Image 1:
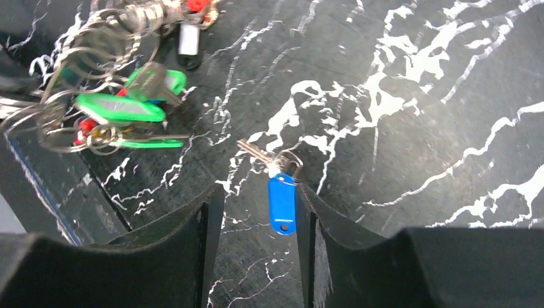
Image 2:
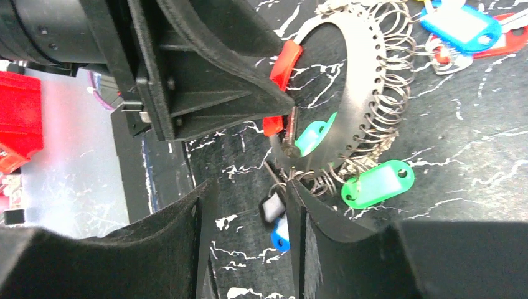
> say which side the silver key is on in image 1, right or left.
left
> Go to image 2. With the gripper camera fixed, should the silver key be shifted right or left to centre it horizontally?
left
